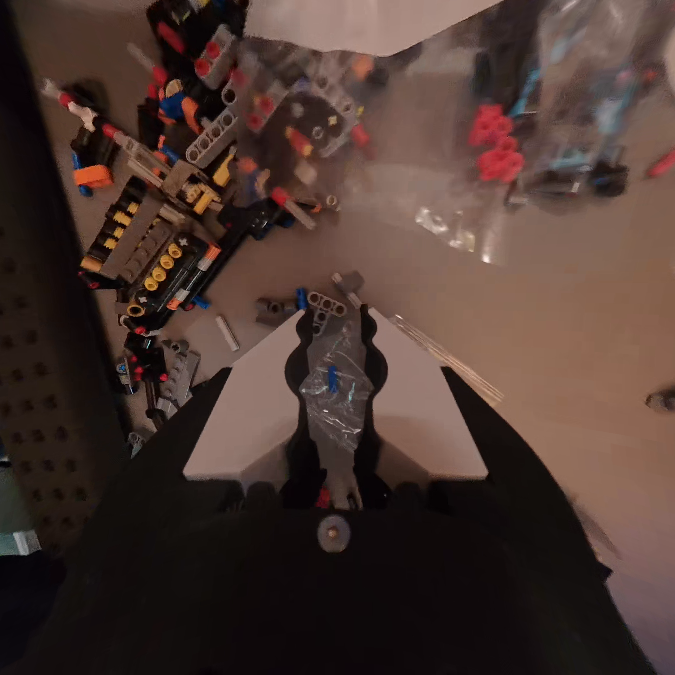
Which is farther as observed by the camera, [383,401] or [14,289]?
[14,289]

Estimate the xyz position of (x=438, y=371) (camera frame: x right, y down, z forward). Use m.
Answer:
(0.033, 0.011, 0.092)

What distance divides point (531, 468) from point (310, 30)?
16.5 centimetres

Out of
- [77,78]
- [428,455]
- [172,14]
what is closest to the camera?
[428,455]

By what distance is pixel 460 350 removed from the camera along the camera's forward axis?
15.6 cm

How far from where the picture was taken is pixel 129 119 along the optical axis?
172 millimetres

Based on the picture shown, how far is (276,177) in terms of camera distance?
138 mm

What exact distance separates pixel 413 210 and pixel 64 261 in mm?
217

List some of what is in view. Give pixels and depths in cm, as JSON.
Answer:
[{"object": "light grey T-shaped technic beam", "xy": [325, 307], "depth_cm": 16.2}]

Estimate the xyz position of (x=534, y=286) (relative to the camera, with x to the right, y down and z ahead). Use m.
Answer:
(0.101, -0.026, 0.146)

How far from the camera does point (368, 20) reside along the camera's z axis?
111 mm

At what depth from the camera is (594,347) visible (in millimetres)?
144

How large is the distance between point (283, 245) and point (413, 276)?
0.077m

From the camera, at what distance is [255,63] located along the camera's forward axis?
0.393 ft

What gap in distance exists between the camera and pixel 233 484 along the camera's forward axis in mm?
61

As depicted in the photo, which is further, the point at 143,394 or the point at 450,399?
the point at 143,394

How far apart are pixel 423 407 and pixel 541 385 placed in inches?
4.39

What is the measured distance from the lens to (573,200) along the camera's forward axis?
13.7cm
